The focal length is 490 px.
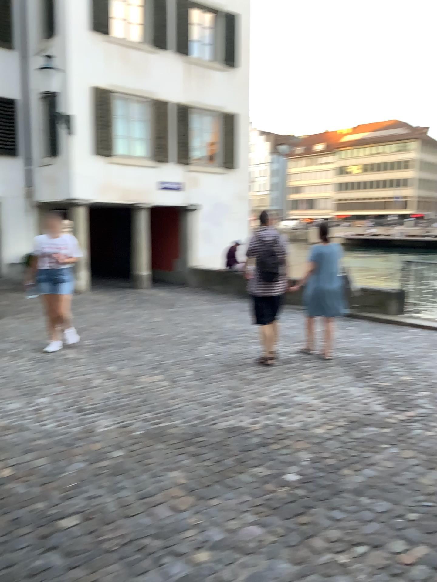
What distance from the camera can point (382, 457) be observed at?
3160mm

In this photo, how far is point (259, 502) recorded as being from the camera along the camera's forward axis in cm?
259

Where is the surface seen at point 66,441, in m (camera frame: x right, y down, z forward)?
(-1.03, 1.06, 3.30)

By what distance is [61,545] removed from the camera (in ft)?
7.25

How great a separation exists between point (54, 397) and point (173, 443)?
4.48ft

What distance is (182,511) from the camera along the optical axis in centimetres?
249

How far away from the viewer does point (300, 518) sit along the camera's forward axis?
2451 mm

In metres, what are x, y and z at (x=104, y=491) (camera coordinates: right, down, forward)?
(-0.62, 1.14, 2.68)

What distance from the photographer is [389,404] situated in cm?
416

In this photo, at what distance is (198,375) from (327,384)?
1285 millimetres

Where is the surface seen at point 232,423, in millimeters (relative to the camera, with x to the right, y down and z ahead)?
(111, 1050, 3682)

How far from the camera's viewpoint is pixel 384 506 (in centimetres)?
258

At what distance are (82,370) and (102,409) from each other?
1113 mm

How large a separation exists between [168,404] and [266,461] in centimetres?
122

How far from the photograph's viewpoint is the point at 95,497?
2.61 meters

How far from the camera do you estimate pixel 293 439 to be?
11.2ft
